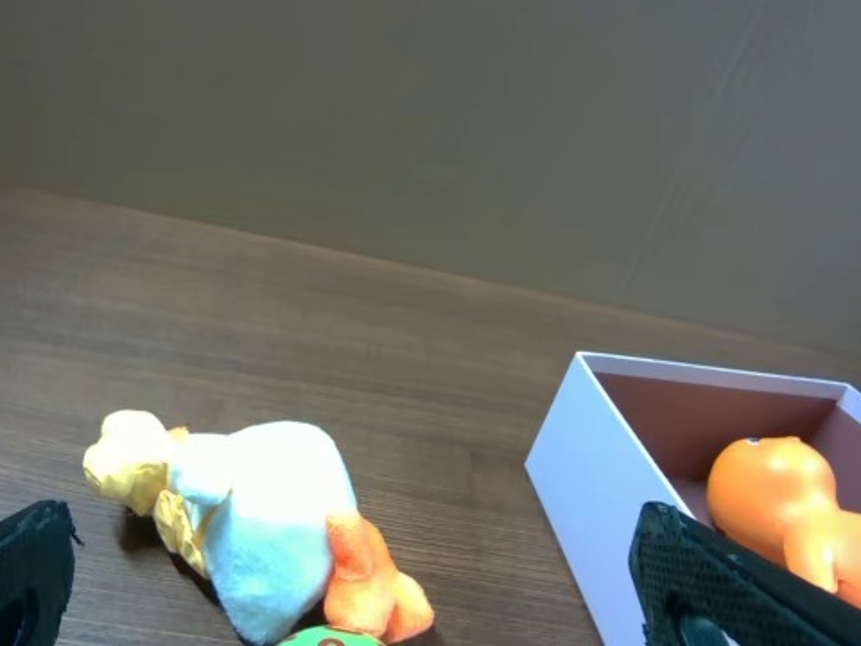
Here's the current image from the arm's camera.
<question>From the camera's view, which side of the orange duck toy faces away from the white plush duck, right or left, so a sideways reach there won't hit the white plush duck?</question>
<answer>right</answer>
<question>In a photo editor, should I drag the white plush duck left or right to bring it horizontally closer to the orange duck toy?</question>
<answer>right</answer>
